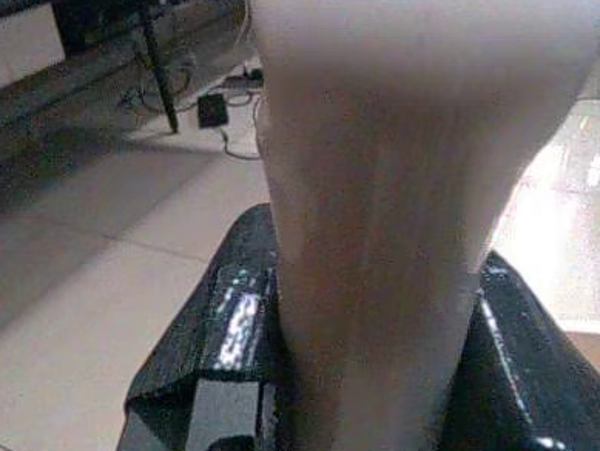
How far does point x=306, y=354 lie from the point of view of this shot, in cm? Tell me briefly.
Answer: 6.5cm, roughly.
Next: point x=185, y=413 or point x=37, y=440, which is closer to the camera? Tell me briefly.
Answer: Point x=185, y=413 is nearer.
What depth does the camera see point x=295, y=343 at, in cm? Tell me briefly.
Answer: Depth: 6.6cm.
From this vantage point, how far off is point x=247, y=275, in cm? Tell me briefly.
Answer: 6.8cm or so.
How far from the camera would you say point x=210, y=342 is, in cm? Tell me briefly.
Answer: About 6.2cm.
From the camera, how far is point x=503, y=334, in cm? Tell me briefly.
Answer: Depth: 6.4cm.
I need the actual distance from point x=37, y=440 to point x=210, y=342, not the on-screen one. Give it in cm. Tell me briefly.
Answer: I'd say 97.9cm.
